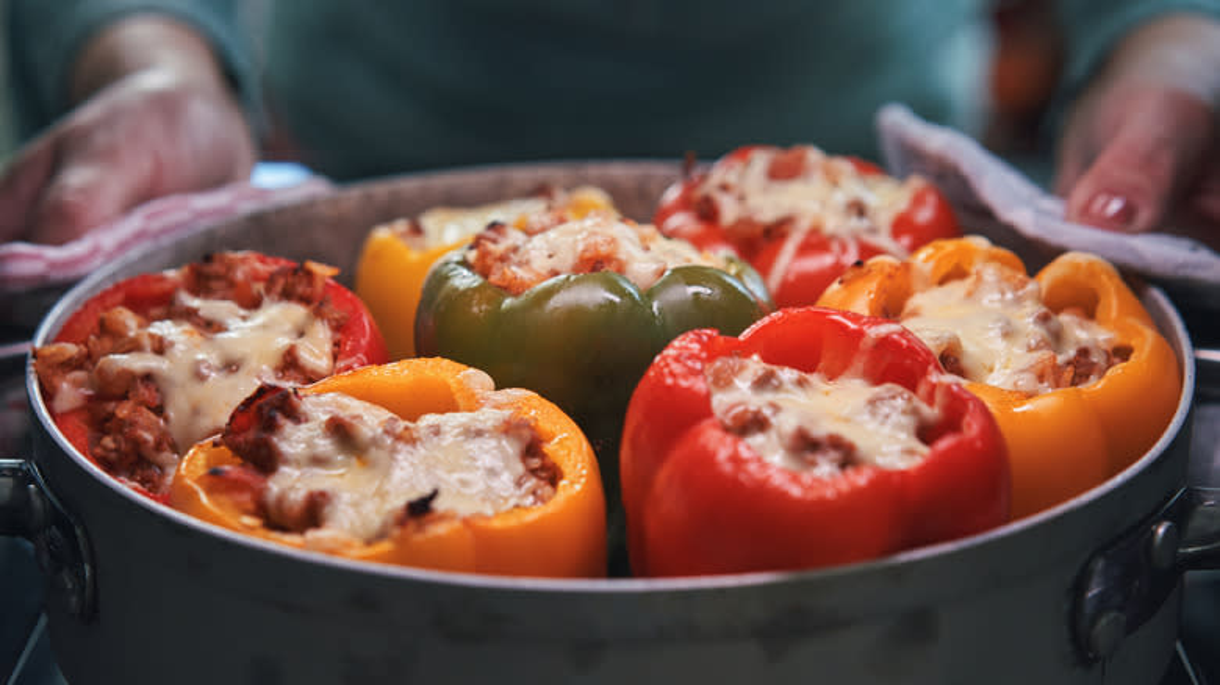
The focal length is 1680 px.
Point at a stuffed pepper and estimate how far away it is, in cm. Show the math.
Position in the image: (405, 474)
Edges: (186, 455), (599, 490)
Apparent span = sqrt((599 - 186)^2 + (490 - 455)^2) = 414 px
Physical span: about 9.2 cm
Depth = focal length * physical span / apparent span = 1680 * 9.2 / 414 = 37.3 cm
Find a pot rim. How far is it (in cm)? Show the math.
Position in the image: (698, 582)
Edges: (25, 379), (1167, 496)
Apparent span = sqrt((1167 - 25)^2 + (496 - 379)^2) = 1148 px
Physical span: about 23.9 cm
Depth = focal length * physical span / apparent span = 1680 * 23.9 / 1148 = 35.0 cm
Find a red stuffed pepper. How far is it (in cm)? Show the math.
Position in the image: (803, 448)
Edges: (621, 460), (1000, 438)
Apparent span = sqrt((1000 - 621)^2 + (460 - 438)^2) = 380 px
Physical span: about 8.3 cm
Depth = focal length * physical span / apparent span = 1680 * 8.3 / 380 = 36.7 cm
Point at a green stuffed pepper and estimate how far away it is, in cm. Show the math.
Position in the image: (579, 310)
Edges: (416, 319), (770, 304)
Apparent span = sqrt((770 - 416)^2 + (319 - 304)^2) = 354 px
Physical span: about 9.2 cm
Depth = focal length * physical span / apparent span = 1680 * 9.2 / 354 = 43.7 cm
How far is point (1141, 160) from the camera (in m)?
0.535
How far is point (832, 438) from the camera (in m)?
0.363
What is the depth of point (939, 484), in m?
0.358
